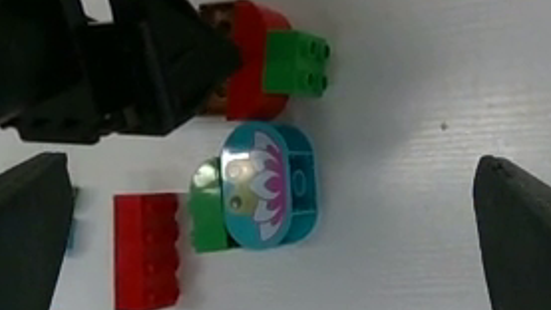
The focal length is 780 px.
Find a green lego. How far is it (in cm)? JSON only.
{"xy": [297, 56], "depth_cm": 38.5}
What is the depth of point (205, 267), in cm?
43.2
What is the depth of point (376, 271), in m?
0.389
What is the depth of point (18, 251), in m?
0.124
